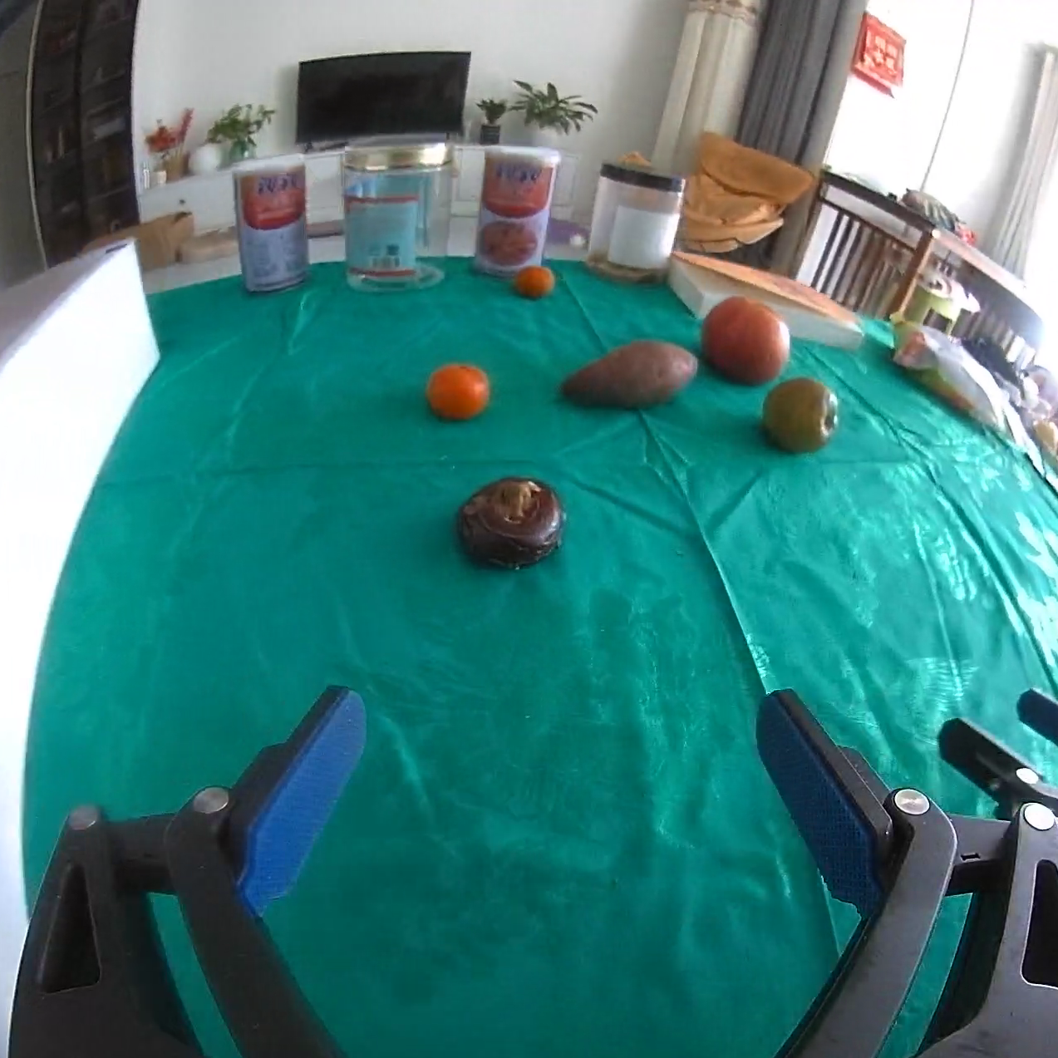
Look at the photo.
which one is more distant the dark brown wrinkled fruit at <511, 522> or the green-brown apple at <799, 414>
the green-brown apple

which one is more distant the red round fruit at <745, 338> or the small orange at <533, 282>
the small orange

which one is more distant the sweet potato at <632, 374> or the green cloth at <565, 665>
the sweet potato

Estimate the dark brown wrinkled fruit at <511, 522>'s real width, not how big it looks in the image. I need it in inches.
1.7in

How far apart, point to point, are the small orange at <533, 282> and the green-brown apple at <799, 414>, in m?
0.235m

